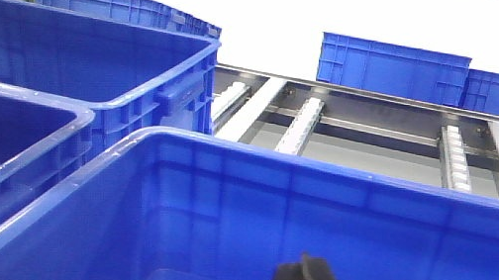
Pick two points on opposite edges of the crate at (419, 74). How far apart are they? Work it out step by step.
Actual size ≈ 34.1 cm
Opposite edges: (320, 56), (465, 82)
Apparent size = √((465 - 320)² + (82 - 56)²) = 147 px
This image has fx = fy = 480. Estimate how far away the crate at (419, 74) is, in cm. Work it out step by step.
Distance from the camera = focal length × actual size / apparent size = 480 × 34.1 / 147 = 111.3 cm
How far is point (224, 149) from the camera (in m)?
0.42
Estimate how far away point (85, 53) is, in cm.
73.5
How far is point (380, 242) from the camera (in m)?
0.42
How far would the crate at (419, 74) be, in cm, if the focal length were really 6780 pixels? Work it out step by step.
Distance from the camera = focal length × actual size / apparent size = 6780 × 34.1 / 147 = 1572.8 cm
